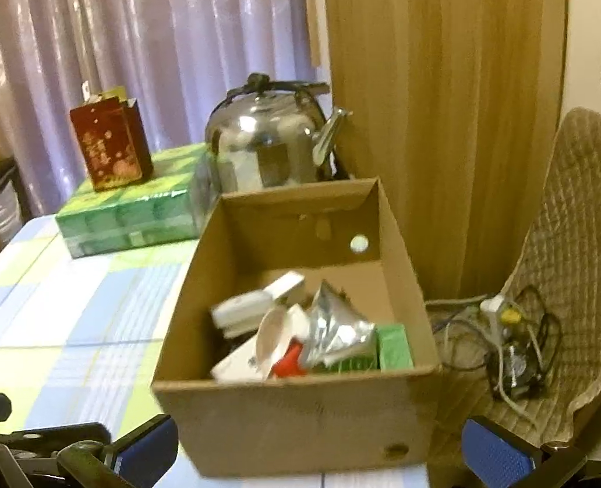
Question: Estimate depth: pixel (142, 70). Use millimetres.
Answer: 1539 millimetres.

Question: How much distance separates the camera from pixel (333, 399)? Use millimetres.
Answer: 295 millimetres.

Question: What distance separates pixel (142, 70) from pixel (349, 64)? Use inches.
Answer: 42.6 inches.

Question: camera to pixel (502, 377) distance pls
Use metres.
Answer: 0.759 metres.

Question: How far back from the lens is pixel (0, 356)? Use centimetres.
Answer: 54.1 centimetres.

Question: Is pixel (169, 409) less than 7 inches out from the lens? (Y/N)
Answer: N.

